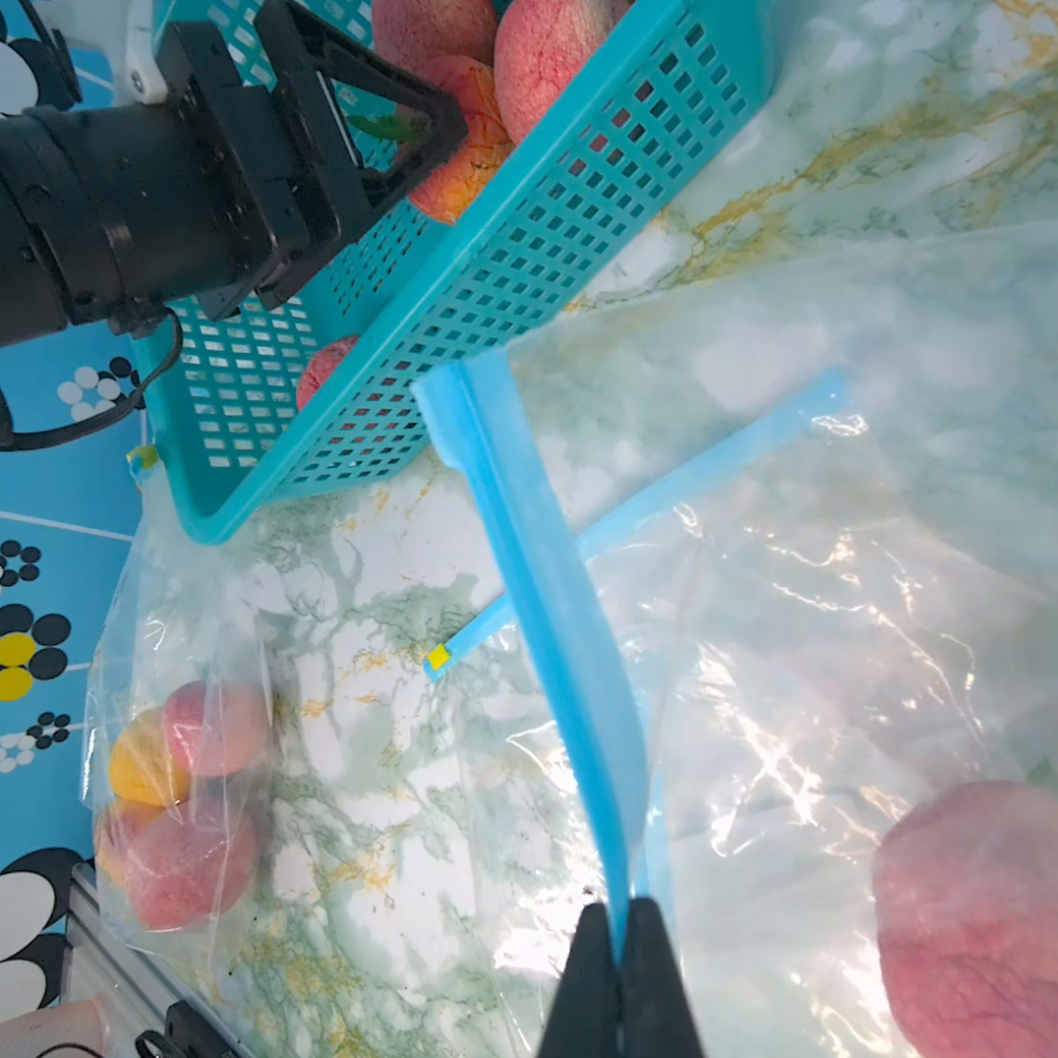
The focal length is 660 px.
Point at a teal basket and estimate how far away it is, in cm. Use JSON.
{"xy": [434, 292], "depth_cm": 23.2}
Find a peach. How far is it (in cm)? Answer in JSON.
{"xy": [558, 29], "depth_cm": 25.1}
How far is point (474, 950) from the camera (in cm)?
34.5
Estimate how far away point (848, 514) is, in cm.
25.1
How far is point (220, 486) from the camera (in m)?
0.324
